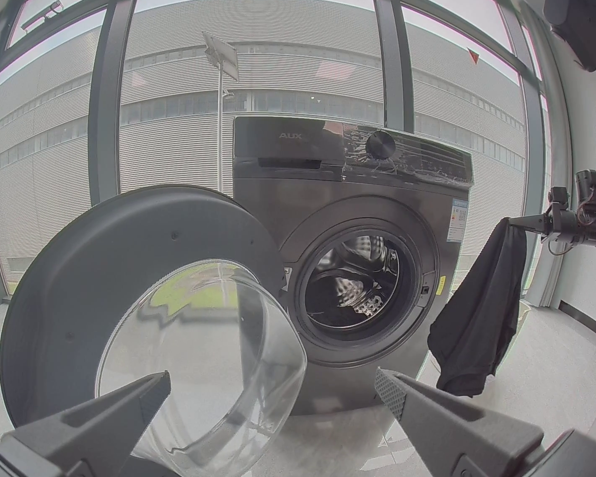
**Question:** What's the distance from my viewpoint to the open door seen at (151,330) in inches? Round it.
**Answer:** 7 in.

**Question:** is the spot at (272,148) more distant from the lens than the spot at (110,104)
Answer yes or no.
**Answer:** No.

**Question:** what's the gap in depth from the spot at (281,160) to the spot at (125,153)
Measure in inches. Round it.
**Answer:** 19 in.

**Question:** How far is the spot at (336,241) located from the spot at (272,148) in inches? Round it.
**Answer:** 9 in.

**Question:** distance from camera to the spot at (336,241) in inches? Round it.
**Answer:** 18 in.

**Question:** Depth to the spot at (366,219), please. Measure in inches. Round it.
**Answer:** 19 in.

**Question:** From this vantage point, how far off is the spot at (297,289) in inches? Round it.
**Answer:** 19 in.

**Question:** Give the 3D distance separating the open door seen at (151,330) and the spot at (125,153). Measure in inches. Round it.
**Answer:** 46 in.

